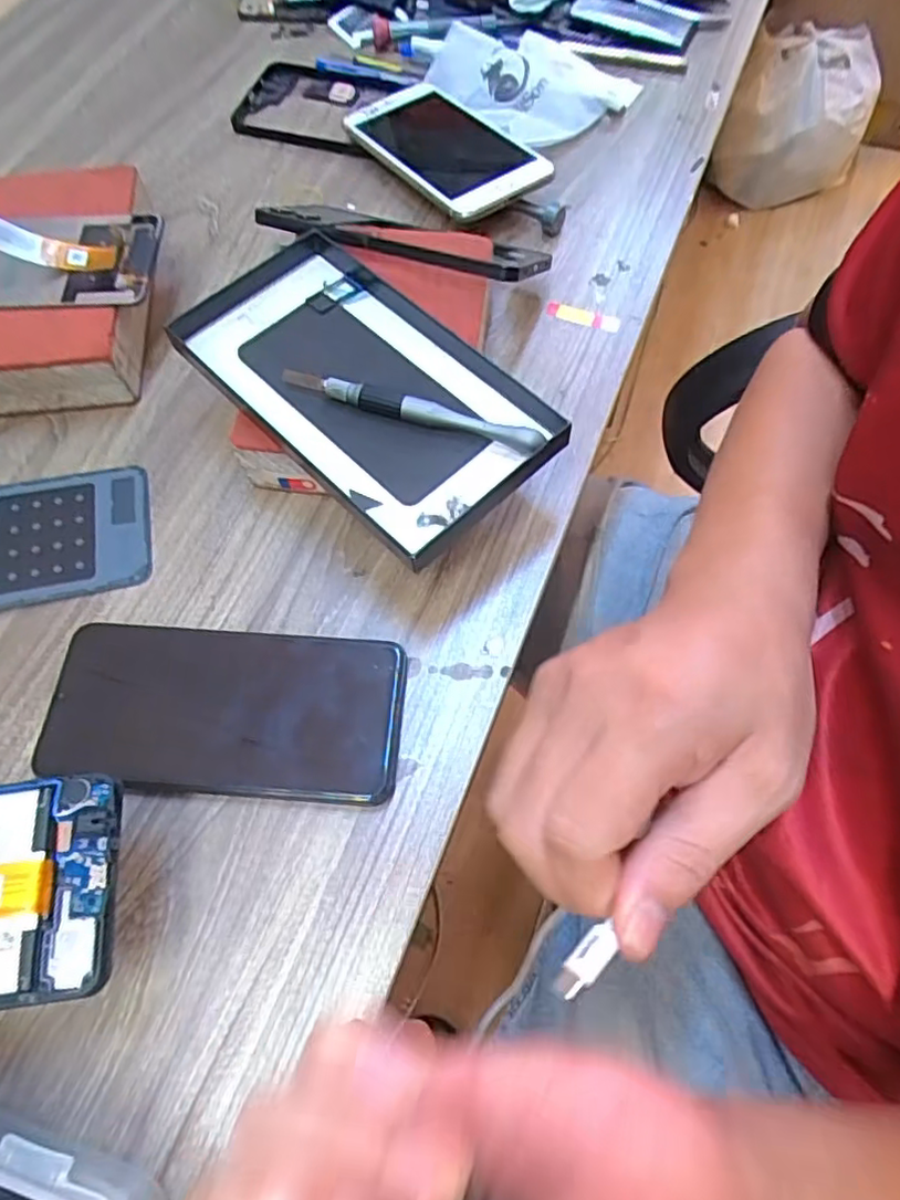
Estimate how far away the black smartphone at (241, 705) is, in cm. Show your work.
Edges: (49, 702), (401, 725)
Physical span across the line of sight ≈ 16.2 cm
Apparent span = √((401 - 49)² + (725 - 702)²) = 353 px
Focal length ≈ 690 px
Distance = focal length · physical span / apparent span = 690 · 16.2 / 353 = 31.7 cm
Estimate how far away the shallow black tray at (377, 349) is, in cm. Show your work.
Edges: (241, 275), (497, 505)
Physical span across the line of sight ≈ 17.2 cm
Apparent span = √((497 - 241)² + (505 - 275)²) = 344 px
Distance = focal length · physical span / apparent span = 690 · 17.2 / 344 = 34.5 cm
